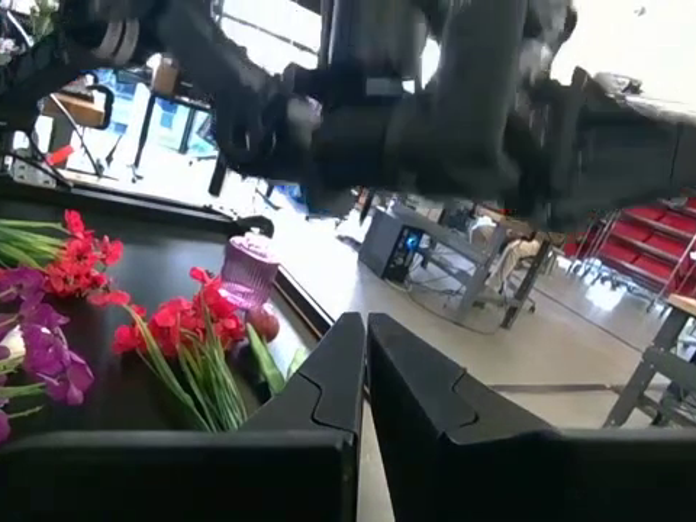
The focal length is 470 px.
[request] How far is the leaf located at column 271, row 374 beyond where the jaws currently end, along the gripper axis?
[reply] 25.9 centimetres
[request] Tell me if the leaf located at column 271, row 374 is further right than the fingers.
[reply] no
